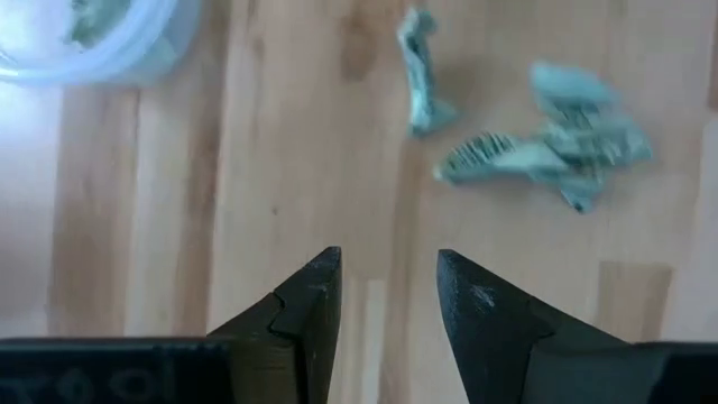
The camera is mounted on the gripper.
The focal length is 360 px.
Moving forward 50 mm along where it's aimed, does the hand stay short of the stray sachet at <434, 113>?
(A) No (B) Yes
(B) Yes
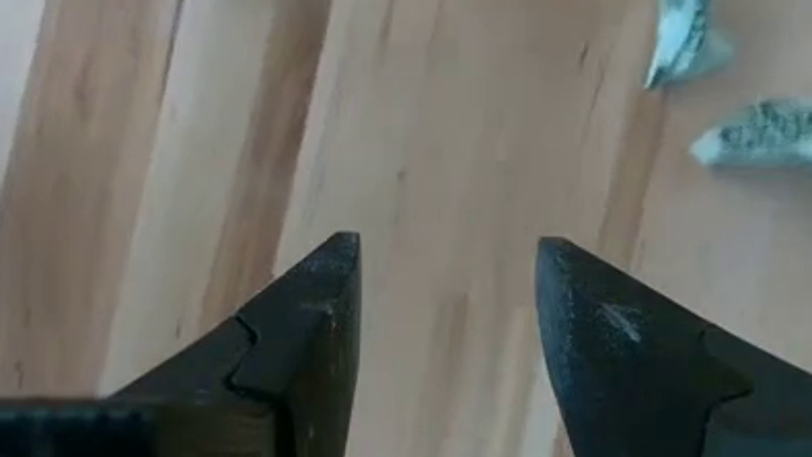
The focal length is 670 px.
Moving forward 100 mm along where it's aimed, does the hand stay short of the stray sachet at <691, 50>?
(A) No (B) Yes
(A) No
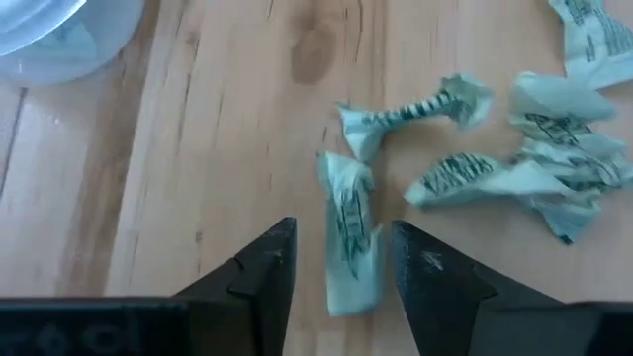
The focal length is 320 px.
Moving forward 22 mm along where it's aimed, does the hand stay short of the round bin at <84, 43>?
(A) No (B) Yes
(B) Yes
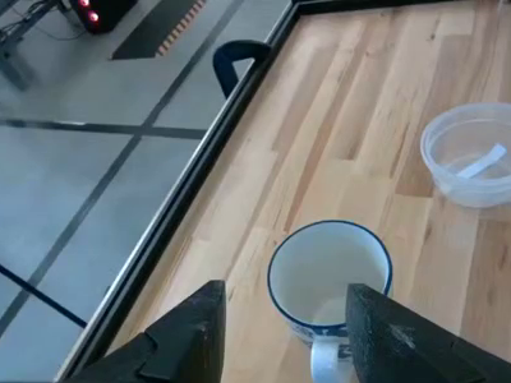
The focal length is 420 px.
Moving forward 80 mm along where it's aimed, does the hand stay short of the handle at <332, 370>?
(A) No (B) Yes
(B) Yes
